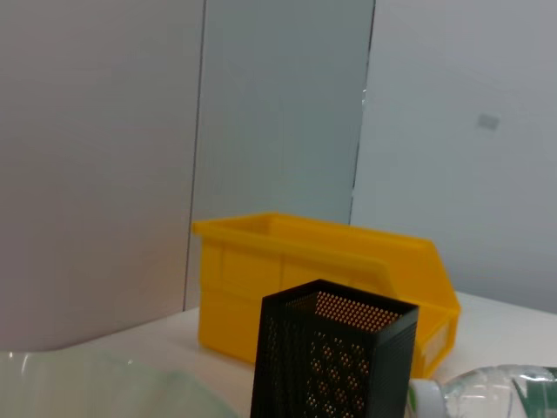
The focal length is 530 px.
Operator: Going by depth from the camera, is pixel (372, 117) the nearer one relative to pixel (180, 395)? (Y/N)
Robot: N
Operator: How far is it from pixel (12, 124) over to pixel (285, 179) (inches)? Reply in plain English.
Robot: Straight line: 15.5 inches.
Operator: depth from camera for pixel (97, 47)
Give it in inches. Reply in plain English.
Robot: Around 17.9 inches.
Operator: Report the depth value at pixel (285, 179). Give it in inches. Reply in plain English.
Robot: I'd estimate 28.8 inches.
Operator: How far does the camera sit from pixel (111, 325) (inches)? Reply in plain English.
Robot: Depth: 20.0 inches.
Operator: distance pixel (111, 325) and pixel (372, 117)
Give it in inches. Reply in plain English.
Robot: ~22.8 inches
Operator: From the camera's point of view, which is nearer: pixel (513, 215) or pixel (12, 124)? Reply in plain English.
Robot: The closer one is pixel (12, 124).
